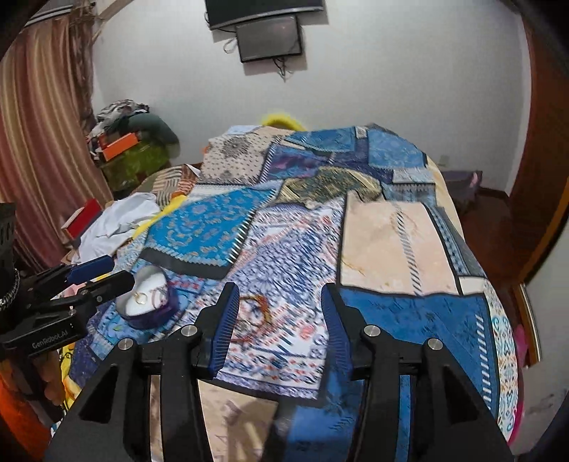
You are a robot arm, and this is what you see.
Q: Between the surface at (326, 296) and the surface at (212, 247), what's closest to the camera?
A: The surface at (326, 296).
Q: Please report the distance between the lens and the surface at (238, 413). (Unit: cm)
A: 12.3 centimetres.
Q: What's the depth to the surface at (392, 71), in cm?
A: 94.7 centimetres.
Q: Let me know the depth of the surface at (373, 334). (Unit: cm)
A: 7.1 centimetres.
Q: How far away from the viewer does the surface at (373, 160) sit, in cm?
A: 61.2 centimetres.
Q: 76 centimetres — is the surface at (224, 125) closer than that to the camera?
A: No.
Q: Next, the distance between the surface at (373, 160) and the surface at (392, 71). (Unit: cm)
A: 95.6 centimetres.
